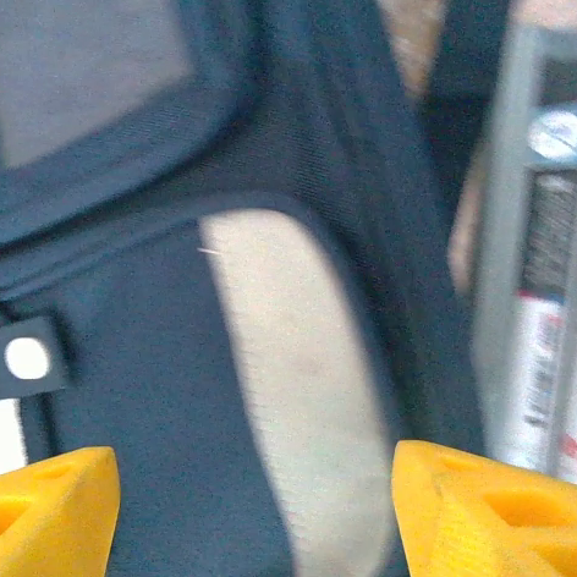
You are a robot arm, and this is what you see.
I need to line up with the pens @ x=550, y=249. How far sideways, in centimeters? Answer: Roughly 9.8 centimeters to the right for the pens @ x=550, y=249.
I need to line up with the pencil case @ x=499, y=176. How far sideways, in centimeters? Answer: Roughly 8.5 centimeters to the right for the pencil case @ x=499, y=176.
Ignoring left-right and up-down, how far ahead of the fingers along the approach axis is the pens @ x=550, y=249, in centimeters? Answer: That'd be 7.7 centimeters.
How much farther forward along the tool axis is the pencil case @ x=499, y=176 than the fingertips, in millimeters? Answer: Estimated 96 millimeters.
